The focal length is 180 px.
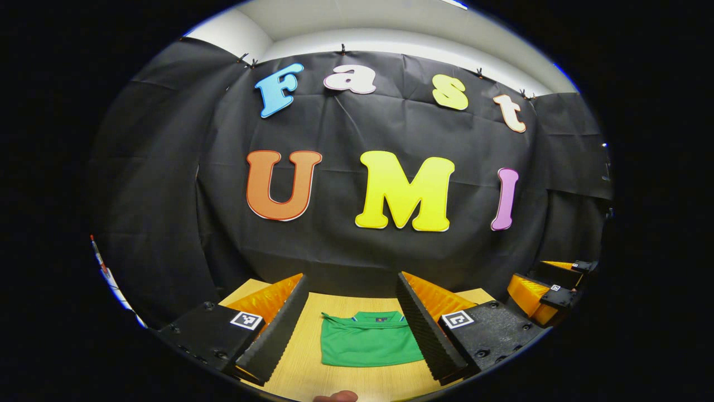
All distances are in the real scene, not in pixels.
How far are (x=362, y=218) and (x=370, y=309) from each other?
0.387 metres

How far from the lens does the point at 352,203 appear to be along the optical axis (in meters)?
0.607

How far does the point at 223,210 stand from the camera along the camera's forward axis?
578 mm

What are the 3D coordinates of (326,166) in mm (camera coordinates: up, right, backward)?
(151, -104, -608)

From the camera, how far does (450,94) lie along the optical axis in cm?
61.6

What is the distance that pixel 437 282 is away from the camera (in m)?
0.612

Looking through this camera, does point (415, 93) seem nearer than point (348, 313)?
No

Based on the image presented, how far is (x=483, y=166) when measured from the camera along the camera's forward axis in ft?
1.928

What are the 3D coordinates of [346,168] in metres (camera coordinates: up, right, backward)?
(0.140, -0.035, -0.606)

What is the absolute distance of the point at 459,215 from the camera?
0.589 meters

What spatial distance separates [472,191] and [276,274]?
2.821 ft

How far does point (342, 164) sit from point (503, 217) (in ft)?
2.304

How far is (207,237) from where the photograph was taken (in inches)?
22.00

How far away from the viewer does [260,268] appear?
2.033ft

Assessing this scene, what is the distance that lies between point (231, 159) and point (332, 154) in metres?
0.431

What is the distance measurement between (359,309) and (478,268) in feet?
1.800

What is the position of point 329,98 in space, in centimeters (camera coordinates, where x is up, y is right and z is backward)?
(48.7, -10.9, -60.0)

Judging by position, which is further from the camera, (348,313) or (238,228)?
(238,228)

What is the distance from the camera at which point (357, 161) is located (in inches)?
23.75

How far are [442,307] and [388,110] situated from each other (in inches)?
28.23

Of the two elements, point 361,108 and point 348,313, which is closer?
point 348,313
